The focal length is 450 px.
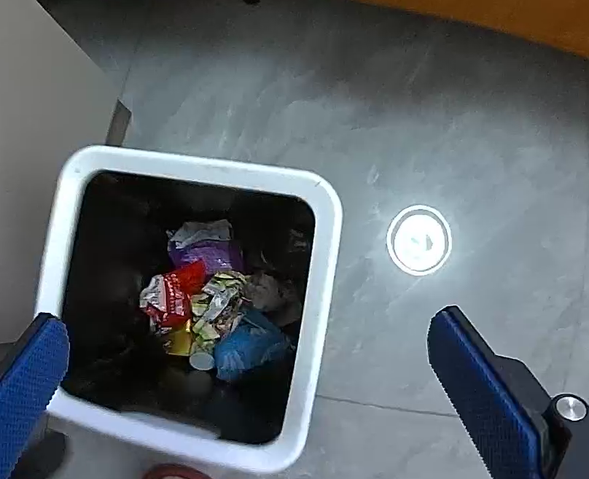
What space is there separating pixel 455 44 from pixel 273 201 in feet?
1.555

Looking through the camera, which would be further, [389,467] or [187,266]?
[389,467]

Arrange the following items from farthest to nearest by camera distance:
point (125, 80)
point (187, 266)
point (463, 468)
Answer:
point (125, 80) > point (463, 468) > point (187, 266)

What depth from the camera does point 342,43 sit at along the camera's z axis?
0.619 meters

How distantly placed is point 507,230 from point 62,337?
0.600m

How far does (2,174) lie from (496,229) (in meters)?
0.600

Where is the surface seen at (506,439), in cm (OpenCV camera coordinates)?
(4.3, 4.1, 7.7)

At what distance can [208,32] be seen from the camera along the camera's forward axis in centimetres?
62.9

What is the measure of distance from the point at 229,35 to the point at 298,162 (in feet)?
0.758

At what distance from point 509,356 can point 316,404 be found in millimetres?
276

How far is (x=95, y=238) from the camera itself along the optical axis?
343 mm

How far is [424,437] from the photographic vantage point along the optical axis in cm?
55.6

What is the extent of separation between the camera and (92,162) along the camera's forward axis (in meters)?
0.305

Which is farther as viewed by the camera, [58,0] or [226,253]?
[58,0]

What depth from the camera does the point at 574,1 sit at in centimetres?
37.6

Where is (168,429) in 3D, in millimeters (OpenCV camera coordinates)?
(-86, 138, 292)

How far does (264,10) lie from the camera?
0.630 metres

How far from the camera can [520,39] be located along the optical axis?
2.006 ft

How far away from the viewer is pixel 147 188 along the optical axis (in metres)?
0.353

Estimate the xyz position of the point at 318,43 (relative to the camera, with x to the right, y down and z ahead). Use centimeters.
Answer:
(4.0, -28.9, 62.1)

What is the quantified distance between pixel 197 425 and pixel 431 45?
598 mm

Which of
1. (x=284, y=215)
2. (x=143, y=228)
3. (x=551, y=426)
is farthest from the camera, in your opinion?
(x=143, y=228)

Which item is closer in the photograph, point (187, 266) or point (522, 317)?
point (187, 266)
